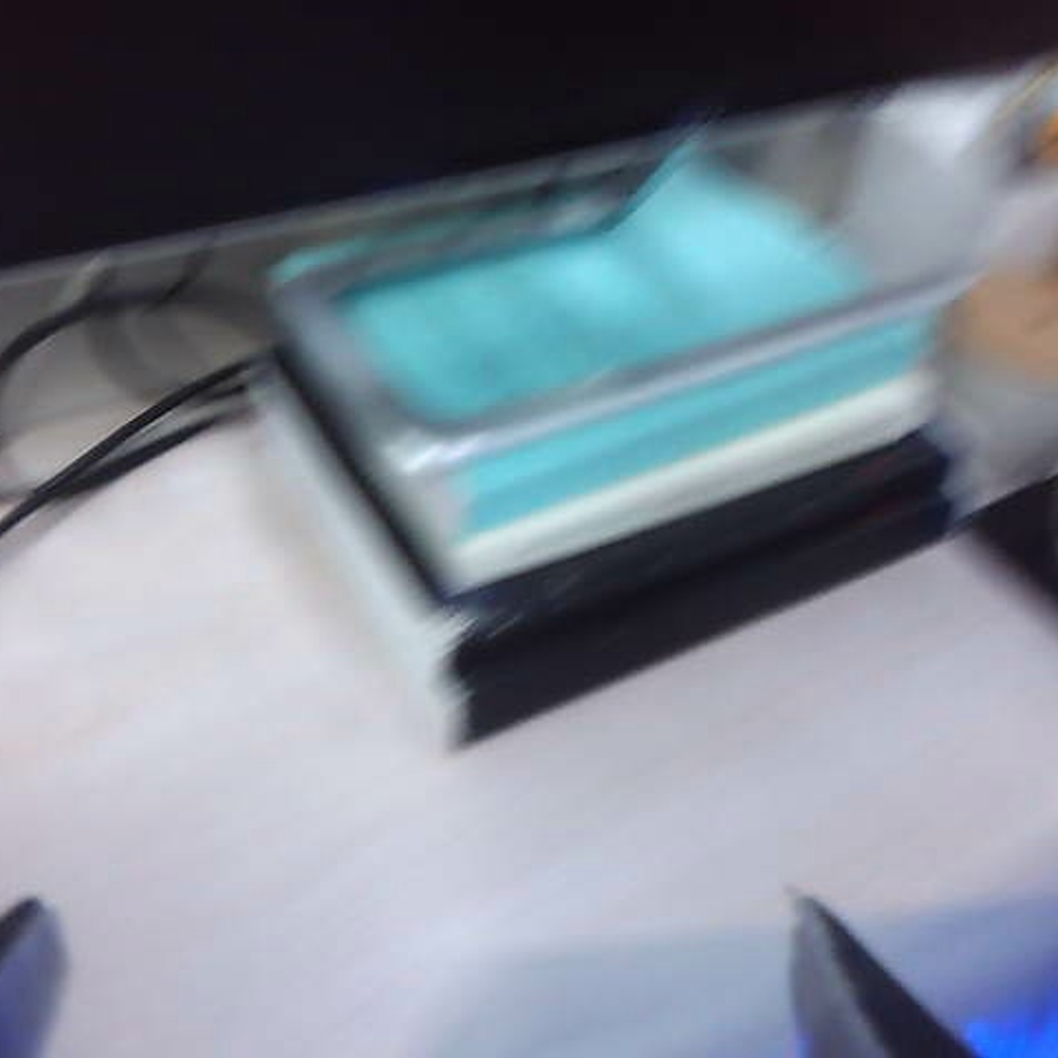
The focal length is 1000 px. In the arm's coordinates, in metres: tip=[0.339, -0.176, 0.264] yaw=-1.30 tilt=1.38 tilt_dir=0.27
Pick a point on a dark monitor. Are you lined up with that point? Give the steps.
Dark monitor: pixel (452, 109)
Where the gripper would land if it went straight down: below the image
Offset right in the image: about -0.015 m
Offset up in the image: about 0.297 m
Image right, in the arm's axes = (cos(yaw), sin(yaw)) = (cos(-1.30), sin(-1.30)) = (0.267, -0.964)
Image up, in the arm's axes = (-sin(yaw), cos(yaw)) = (0.964, 0.267)
Move = offset right * image right + offset up * image up = -0.015 * (0.267, -0.964) + 0.297 * (0.964, 0.267) = (0.282, 0.094) m
Goal = tip + move = (0.339, -0.176) + (0.282, 0.094) = (0.621, -0.082) m
Length of the move = sqrt(0.282^2 + 0.094^2) = 0.297 m
Lined up (within 0.02 m)? 0.297 >= 0.02, so no
